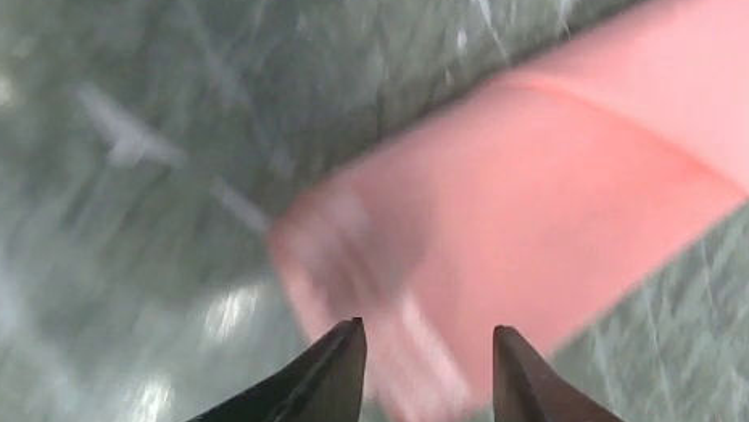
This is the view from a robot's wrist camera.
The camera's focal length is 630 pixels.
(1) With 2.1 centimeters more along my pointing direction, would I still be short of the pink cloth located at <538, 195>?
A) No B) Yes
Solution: B
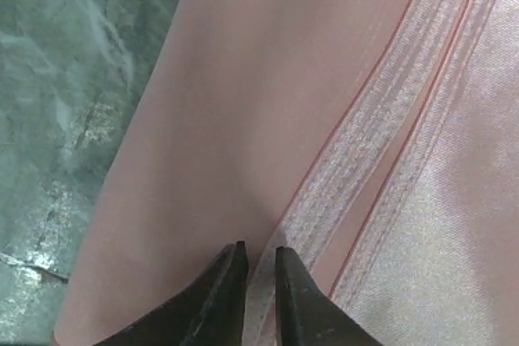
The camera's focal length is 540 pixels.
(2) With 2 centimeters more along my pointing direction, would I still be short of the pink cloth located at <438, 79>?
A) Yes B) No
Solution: A
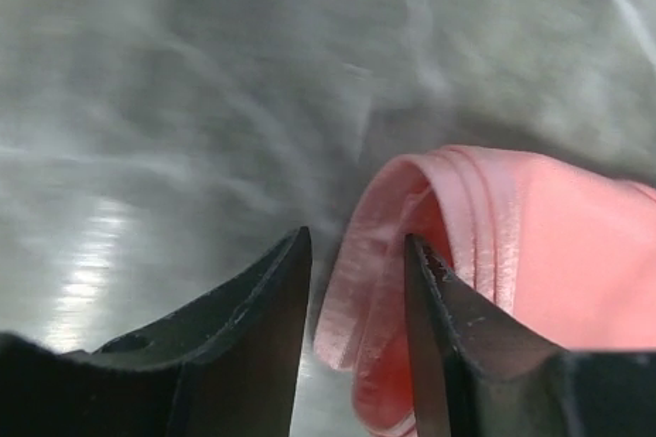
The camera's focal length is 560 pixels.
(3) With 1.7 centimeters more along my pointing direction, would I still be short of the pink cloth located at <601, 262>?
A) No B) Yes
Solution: A
